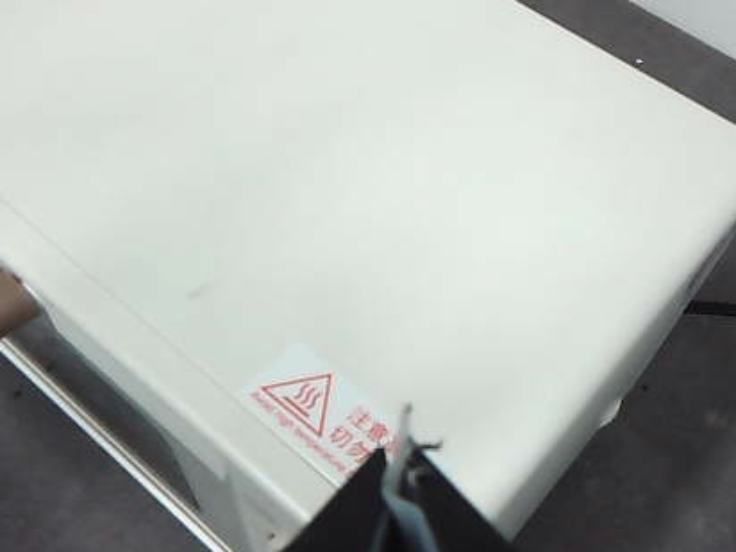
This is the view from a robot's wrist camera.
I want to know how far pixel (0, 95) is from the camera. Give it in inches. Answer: about 10 in
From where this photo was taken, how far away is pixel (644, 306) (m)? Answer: about 0.24 m
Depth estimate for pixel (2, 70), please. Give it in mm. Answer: about 271 mm
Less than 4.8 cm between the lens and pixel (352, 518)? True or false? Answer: false
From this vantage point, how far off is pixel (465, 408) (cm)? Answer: about 21 cm
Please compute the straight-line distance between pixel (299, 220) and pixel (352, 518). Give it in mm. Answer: about 152 mm
